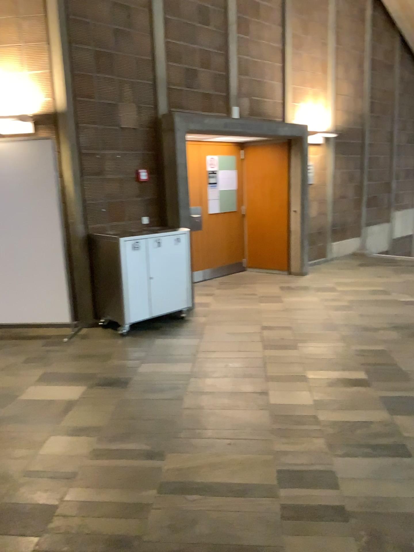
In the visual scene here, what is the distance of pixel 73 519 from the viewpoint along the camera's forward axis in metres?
2.13

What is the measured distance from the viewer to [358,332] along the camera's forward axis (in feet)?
14.8

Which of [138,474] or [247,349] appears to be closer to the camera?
[138,474]

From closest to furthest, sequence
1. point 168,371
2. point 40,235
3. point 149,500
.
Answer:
1. point 149,500
2. point 168,371
3. point 40,235

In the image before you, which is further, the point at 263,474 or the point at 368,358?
the point at 368,358

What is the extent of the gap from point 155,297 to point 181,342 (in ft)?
2.45

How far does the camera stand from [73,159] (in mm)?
4621

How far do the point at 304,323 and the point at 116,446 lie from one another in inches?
106

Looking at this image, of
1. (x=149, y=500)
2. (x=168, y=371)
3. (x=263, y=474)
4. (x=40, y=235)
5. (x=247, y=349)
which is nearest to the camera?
(x=149, y=500)

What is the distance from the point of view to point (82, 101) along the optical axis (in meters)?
4.81

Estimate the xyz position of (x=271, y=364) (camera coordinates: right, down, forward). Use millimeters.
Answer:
(529, 746, 3812)

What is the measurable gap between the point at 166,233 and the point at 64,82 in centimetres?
178

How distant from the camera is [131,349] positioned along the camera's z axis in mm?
4258

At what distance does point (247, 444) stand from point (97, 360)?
1.82 metres

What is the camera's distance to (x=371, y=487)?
2266 mm

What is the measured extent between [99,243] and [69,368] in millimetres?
1415

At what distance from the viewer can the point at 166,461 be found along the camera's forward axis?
254cm

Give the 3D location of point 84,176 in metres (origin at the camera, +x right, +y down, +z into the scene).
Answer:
(-1.29, -1.02, 4.79)

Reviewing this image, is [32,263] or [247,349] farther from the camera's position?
[32,263]

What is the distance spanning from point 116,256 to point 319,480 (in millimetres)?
2959

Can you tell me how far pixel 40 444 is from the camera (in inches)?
108

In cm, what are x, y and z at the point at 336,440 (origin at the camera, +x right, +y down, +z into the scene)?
(75, 96, 268)

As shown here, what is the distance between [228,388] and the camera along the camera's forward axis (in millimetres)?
3404
